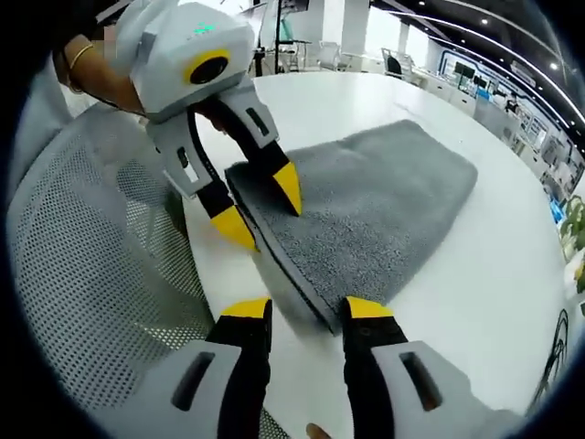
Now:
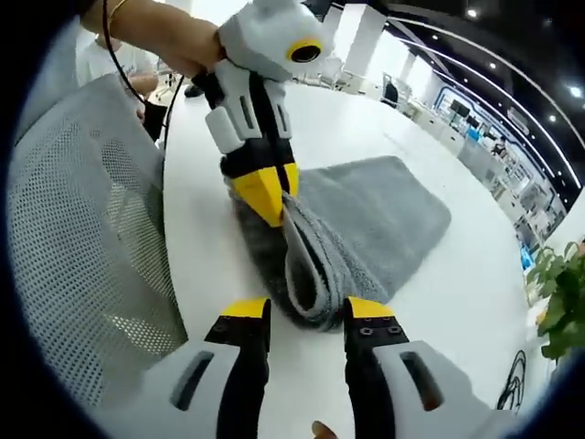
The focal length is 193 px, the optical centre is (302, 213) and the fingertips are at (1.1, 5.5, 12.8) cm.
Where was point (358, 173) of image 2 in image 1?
[375, 140]
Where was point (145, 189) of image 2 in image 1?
[165, 201]
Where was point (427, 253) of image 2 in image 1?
[456, 213]
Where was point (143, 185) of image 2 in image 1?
[162, 198]
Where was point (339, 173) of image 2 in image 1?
[356, 142]
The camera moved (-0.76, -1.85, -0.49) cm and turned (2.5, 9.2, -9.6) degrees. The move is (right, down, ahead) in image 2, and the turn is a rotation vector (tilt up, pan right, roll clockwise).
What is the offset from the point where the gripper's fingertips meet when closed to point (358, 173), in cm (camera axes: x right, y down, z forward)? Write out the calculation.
Same point in image 1: (375, 140)
Lens distortion: too large to triangulate
Depth by eye ≈ 29.6 cm
Right of the camera ≈ 9.0 cm
Down from the camera ≈ -6.4 cm
Offset = (right, down, depth) - fingertips = (9.0, -6.4, 29.6) - (1.1, 5.5, 12.8) = (7.9, -11.9, 16.8) cm
Between the fingers? no
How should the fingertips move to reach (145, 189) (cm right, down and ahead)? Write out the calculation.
Same point in image 1: (165, 201)
Lens distortion: too large to triangulate
Depth by eye ≈ 17.6 cm
Right of the camera ≈ -19.0 cm
Down from the camera ≈ -2.9 cm
Offset = (right, down, depth) - fingertips = (-19.0, -2.9, 17.6) - (1.1, 5.5, 12.8) = (-20.1, -8.4, 4.8) cm
Between the fingers? no
